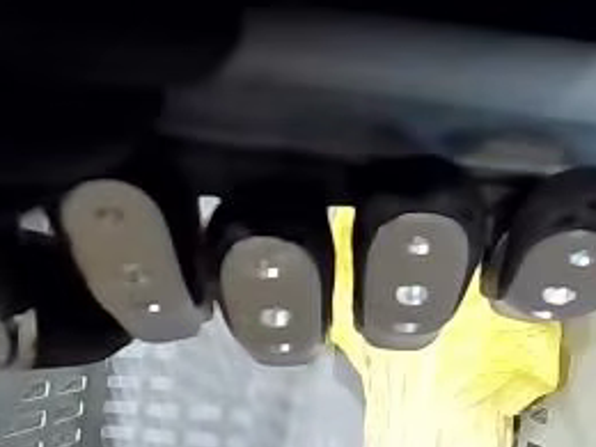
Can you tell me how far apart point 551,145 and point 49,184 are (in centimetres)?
5.0

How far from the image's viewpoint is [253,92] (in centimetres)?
7.0

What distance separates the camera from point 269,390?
0.354 m

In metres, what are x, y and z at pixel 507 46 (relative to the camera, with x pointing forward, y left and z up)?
(0.069, -0.019, 0.016)

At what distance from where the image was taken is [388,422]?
312mm

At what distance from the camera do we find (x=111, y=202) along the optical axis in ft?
0.253

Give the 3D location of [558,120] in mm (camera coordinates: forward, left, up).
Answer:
(70, -25, 10)

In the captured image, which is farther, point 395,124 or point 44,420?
point 44,420

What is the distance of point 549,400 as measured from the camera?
27.0 centimetres

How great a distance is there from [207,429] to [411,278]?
0.289 meters

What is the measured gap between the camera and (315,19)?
0.224ft

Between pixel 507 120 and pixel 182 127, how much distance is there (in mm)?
33

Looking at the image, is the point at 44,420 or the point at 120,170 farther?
the point at 44,420

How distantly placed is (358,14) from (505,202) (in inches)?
1.17

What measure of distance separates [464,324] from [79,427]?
0.188m

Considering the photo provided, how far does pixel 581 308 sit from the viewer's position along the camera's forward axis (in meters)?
0.089

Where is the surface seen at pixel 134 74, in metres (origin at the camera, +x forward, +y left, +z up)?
(0.061, 0.014, 0.012)

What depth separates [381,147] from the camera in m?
0.076

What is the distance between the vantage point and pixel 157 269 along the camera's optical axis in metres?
0.086

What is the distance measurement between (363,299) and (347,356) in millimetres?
265
